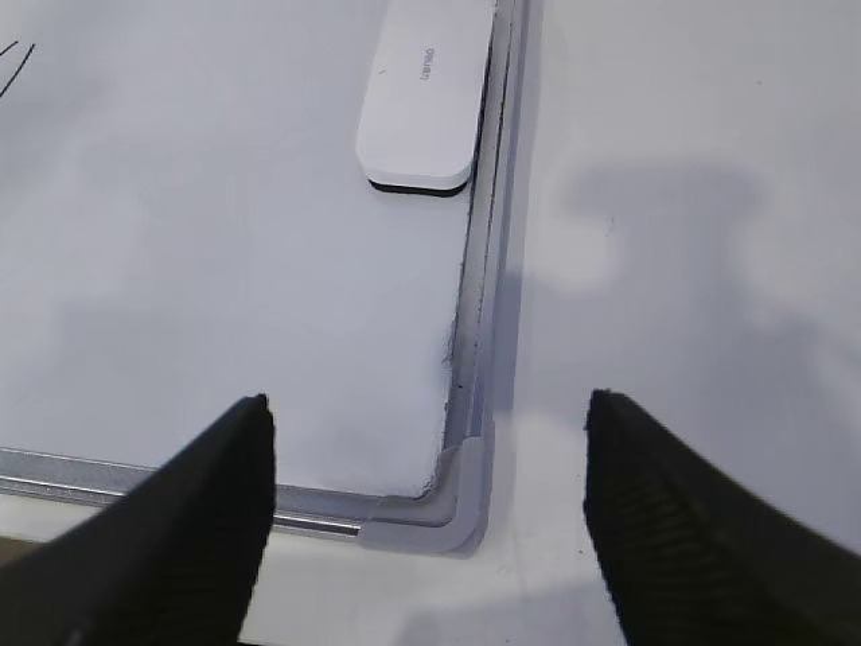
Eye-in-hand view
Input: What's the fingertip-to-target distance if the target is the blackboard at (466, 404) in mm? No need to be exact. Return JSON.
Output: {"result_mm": 172}
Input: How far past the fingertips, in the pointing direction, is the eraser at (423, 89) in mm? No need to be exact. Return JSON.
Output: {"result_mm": 260}
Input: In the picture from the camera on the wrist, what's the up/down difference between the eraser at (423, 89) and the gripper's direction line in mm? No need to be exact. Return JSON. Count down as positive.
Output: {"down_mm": -30}
